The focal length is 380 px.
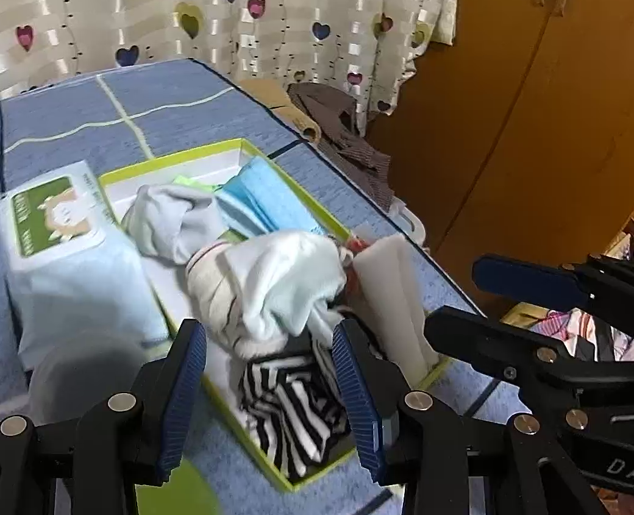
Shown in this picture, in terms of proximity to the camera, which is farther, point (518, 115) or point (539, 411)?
point (518, 115)

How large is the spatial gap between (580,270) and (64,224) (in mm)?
283

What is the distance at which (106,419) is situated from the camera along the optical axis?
67 mm

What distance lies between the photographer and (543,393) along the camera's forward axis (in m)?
0.09

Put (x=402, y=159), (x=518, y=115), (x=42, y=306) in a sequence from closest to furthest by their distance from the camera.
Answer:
(x=42, y=306) → (x=518, y=115) → (x=402, y=159)

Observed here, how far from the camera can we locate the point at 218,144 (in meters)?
0.35

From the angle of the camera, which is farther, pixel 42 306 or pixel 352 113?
pixel 352 113

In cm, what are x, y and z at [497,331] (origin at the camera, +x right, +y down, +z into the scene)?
(6.3, 2.6, 11.8)

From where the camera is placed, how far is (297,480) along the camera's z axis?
0.18 metres

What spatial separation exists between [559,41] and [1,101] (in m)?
1.10

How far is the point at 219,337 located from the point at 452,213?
0.98m

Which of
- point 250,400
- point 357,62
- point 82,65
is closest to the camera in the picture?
point 250,400

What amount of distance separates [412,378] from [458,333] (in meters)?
0.13

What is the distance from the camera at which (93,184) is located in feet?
0.77

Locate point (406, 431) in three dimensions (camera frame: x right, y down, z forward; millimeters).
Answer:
(21, 40, 78)

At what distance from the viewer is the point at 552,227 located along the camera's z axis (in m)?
0.84

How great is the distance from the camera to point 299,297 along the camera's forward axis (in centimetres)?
19.7

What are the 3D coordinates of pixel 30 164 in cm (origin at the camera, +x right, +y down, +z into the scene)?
(-30.5, -9.7, 30.8)

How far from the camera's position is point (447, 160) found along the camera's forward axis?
1.01 metres

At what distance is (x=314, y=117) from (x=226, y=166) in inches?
21.32

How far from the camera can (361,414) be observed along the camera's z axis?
0.285ft

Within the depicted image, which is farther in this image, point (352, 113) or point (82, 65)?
point (352, 113)

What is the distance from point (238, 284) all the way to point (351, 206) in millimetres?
188
